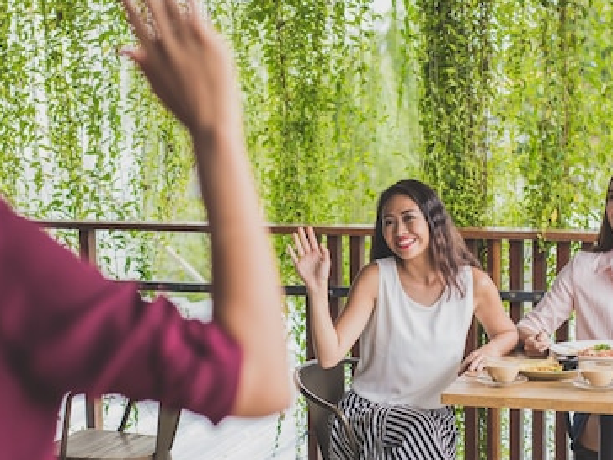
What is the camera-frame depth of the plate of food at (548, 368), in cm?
335.0
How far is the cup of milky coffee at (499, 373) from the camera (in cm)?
328.9
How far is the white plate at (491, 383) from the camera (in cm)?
336.1
